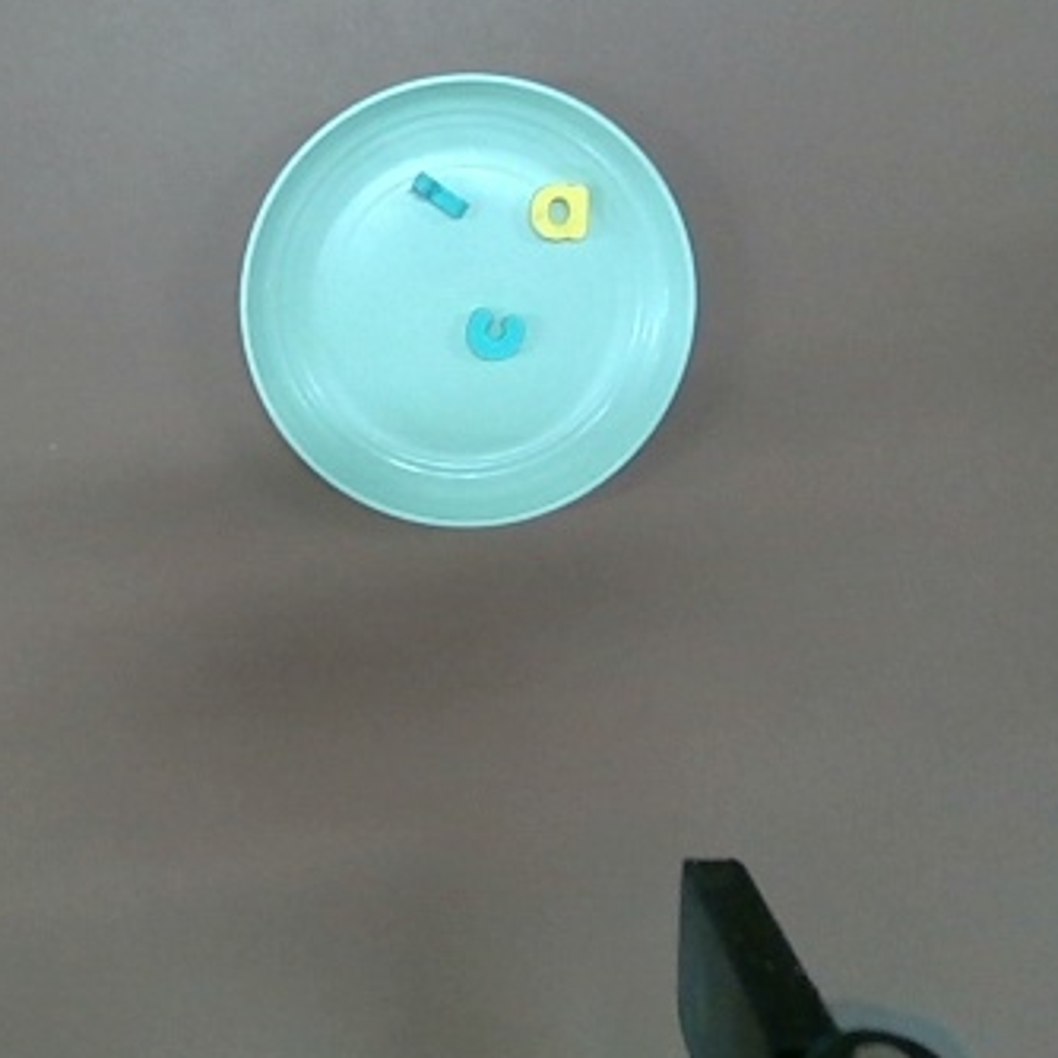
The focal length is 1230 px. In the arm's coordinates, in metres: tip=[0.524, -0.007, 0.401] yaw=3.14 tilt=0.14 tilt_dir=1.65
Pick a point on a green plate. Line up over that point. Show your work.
Green plate: at (327, 362)
Going straight down, the gripper lands at: (365, 356)
Error right in the image ≈ -0.016 m
Error up in the image ≈ -0.002 m
Image right, in the arm's axes = (cos(yaw), sin(yaw)) = (cos(3.14), sin(3.14)) = (-1.000, 0.002)
Image up, in the arm's axes = (-sin(yaw), cos(yaw)) = (-0.002, -1.000)
Move = error right · image right + error up · image up = -0.016 · (-1.000, 0.002) + (-0.002) · (-0.002, -1.000) = (0.016, 0.002) m
New position = tip + move = (0.524, -0.007) + (0.016, 0.002) = (0.540, -0.005) m
Distance to move = √(0.016² + 0.002²) = 0.016 m
Lined up already (within 0.02 m)? 0.016 < 0.02, so yes
